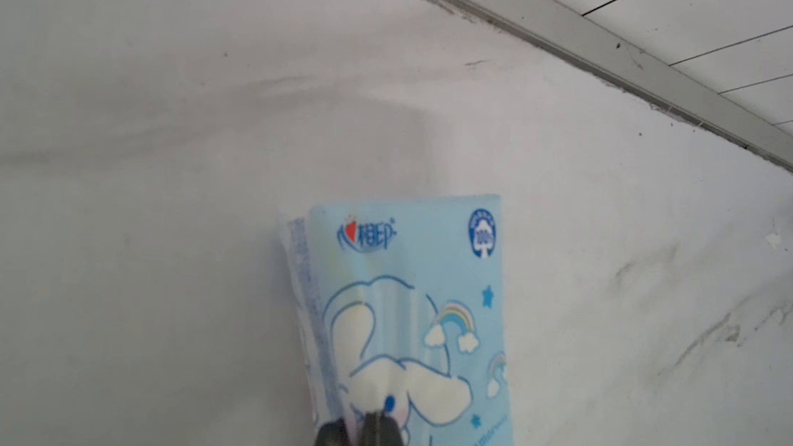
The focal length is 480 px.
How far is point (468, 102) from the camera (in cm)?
15.5
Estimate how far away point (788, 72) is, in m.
0.231
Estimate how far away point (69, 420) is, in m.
0.087
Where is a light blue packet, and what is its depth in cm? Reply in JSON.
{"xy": [393, 267], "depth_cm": 10.1}
